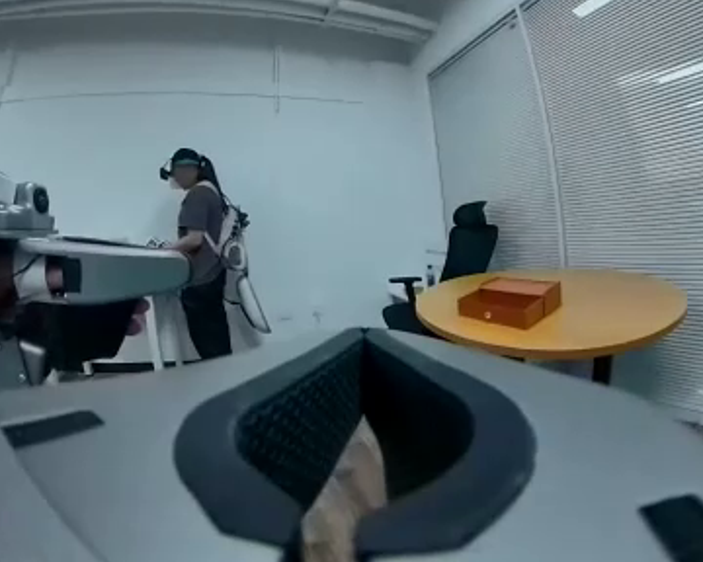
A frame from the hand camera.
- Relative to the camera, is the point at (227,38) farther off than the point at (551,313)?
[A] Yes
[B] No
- A
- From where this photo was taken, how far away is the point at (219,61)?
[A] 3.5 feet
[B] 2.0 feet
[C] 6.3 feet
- C
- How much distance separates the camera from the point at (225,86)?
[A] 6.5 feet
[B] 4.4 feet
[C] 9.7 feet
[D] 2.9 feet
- A
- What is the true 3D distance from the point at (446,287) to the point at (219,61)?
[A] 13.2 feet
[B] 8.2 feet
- B
